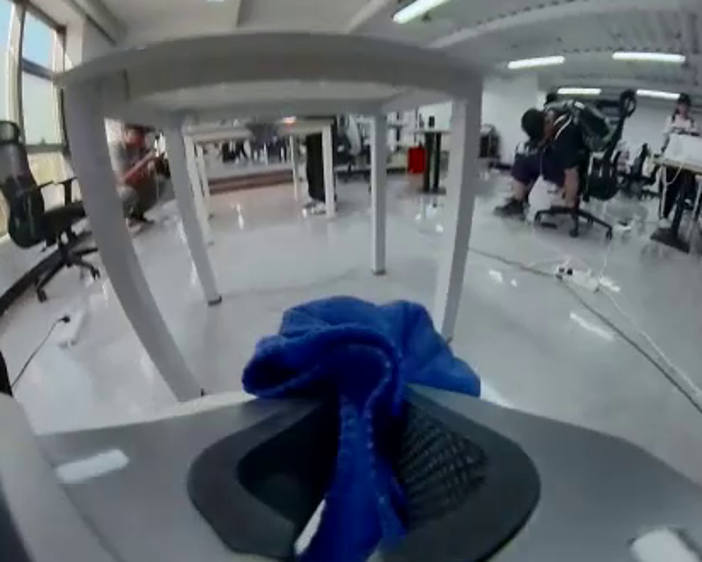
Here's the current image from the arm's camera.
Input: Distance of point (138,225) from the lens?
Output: 7.1 feet
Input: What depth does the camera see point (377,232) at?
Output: 3.4 feet
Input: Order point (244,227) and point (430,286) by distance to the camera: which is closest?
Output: point (430,286)
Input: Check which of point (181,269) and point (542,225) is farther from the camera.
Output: point (542,225)
